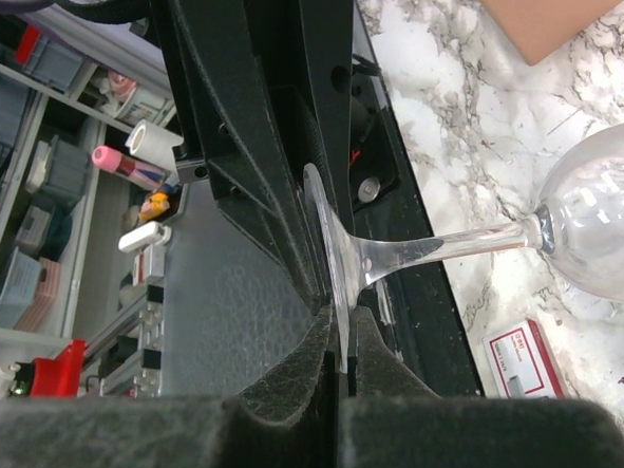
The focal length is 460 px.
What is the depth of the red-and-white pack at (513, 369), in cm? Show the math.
True size ≈ 4.1 cm
Endpoints: (493, 377), (550, 356)
Size in pixels = √((550 − 493)² + (377 − 356)²) = 61 px
Depth = focal length × true size / size in pixels = 460 × 4.1 / 61 = 30.9 cm
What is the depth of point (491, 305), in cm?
35.2
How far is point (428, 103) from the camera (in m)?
0.47
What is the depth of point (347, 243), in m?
0.16
